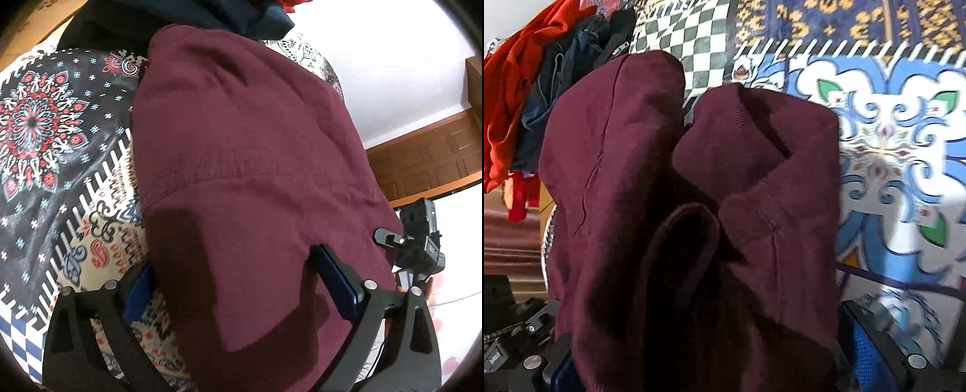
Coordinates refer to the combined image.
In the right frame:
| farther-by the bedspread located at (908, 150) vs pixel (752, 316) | 3.3 cm |
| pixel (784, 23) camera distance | 15.6 cm |
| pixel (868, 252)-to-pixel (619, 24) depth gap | 16.9 cm |
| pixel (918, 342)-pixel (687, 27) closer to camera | pixel (918, 342) |
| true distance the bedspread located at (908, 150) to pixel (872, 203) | 3.4 cm |
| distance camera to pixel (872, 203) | 12.1 cm |
